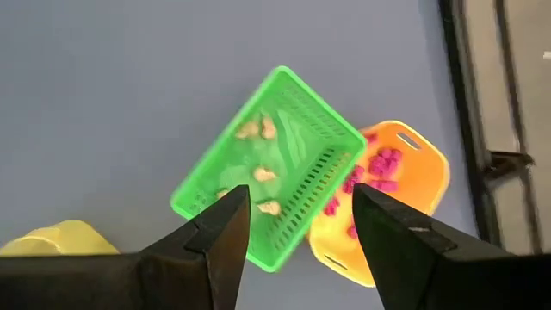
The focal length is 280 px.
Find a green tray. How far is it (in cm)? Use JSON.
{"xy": [312, 153], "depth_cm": 30.9}
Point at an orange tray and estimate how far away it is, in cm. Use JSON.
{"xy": [337, 251], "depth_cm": 31.8}
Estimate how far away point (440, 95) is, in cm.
34.7
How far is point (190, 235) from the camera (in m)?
0.067
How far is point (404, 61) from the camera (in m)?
0.330
